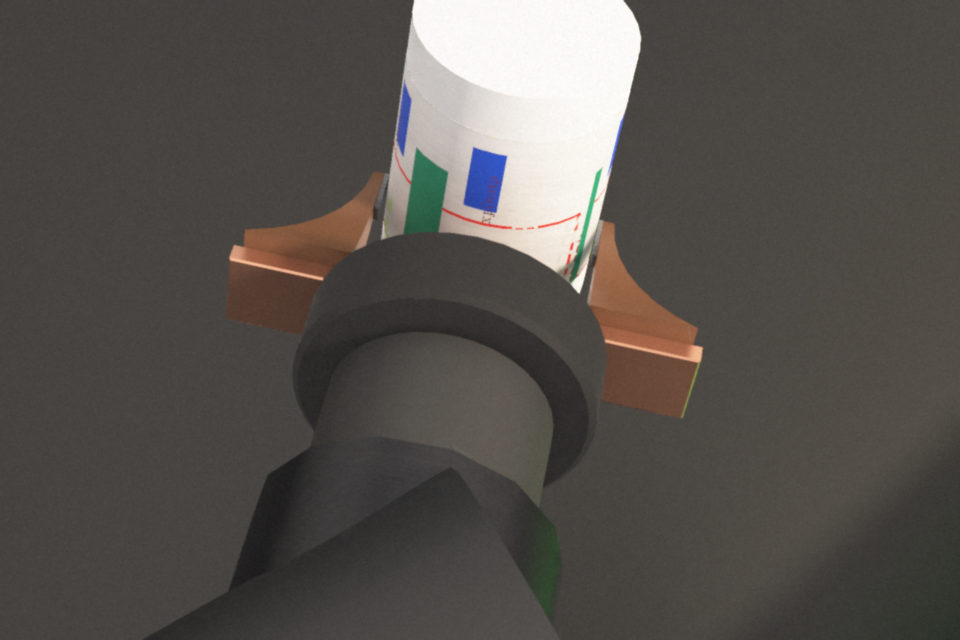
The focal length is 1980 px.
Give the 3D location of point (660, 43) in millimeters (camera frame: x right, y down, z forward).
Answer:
(84, -129, 922)

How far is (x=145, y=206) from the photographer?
2.986 feet

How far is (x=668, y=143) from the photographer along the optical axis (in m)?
0.912

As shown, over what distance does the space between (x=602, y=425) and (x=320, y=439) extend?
1.318ft

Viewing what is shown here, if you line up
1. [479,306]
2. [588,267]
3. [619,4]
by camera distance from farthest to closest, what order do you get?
[588,267]
[619,4]
[479,306]

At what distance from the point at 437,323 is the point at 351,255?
0.114 feet

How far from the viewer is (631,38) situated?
1.774ft

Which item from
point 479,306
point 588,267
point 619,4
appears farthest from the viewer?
point 588,267

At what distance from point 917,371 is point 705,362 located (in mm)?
95

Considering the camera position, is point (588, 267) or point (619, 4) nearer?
point (619, 4)

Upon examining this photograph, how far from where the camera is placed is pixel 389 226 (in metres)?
0.581

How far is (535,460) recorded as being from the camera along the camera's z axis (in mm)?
499

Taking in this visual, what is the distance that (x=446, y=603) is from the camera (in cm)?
40.6

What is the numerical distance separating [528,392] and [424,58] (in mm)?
95

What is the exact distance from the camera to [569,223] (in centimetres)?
55.8

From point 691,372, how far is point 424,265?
83mm

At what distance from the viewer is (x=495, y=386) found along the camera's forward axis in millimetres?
496

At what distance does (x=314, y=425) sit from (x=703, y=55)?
17.16 inches

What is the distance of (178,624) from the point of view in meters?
0.440

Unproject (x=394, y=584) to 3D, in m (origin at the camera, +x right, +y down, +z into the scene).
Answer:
(-0.018, 0.055, 0.412)

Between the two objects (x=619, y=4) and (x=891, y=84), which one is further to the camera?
(x=891, y=84)

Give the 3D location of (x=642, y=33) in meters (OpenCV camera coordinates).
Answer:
(0.076, -0.134, 0.924)
